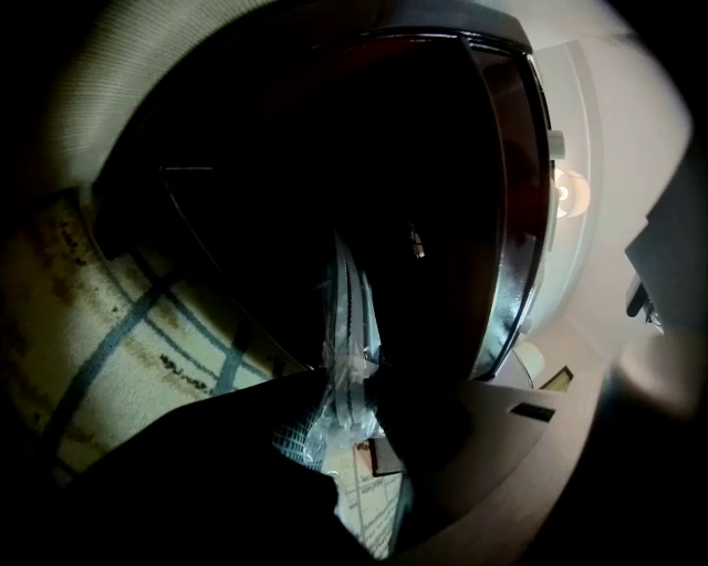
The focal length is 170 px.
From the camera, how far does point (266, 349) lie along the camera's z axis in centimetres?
24.5

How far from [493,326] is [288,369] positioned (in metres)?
0.322

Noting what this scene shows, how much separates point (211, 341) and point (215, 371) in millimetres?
37

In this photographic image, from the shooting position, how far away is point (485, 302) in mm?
131

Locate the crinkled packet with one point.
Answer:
(345, 333)

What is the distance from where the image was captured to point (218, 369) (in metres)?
0.154

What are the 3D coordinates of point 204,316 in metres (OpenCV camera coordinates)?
(-0.177, 0.047, 0.163)

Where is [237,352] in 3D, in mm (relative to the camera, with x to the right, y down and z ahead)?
(-152, 100, 191)

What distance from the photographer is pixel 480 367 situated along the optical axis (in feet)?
0.666

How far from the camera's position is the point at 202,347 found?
14.7 centimetres

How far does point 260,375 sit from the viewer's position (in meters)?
0.211

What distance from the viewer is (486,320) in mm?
139

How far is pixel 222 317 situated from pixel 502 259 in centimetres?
30.9

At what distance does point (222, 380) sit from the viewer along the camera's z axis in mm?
152
